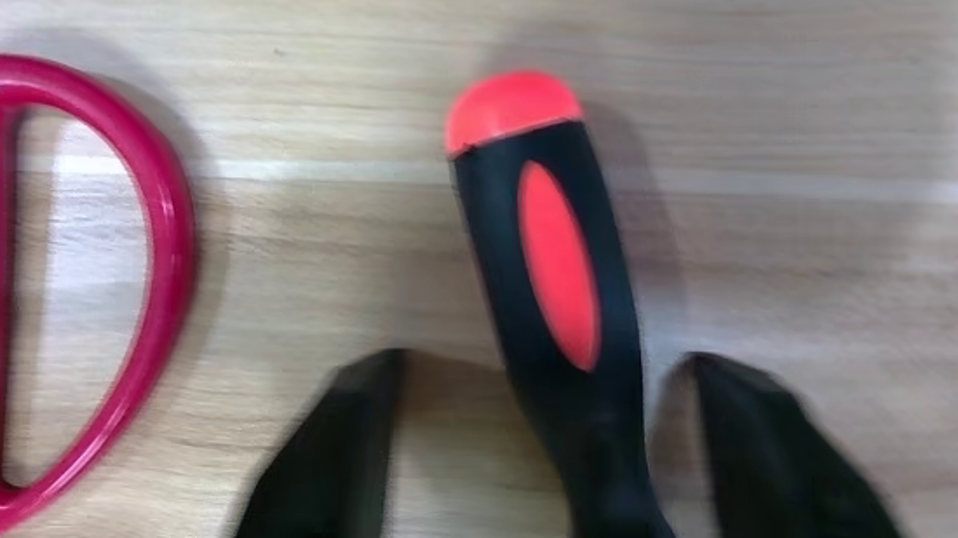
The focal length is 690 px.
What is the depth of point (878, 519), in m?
0.075
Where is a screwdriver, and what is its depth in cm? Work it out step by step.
Position in the image: (533, 199)
Opposite edges: (504, 357), (636, 321)
Apparent size = √((636 - 504)² + (357 - 321)²) = 137 px
Real size ≈ 2.2 cm
Distance = focal length × real size / apparent size = 690 × 2.2 / 137 = 11.1 cm
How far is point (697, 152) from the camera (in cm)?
12.3
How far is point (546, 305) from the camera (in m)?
0.105
